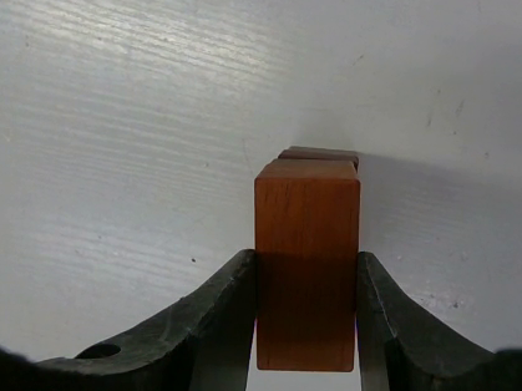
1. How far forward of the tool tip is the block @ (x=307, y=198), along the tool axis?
0.8 cm.
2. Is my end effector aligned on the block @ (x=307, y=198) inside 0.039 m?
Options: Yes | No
Yes
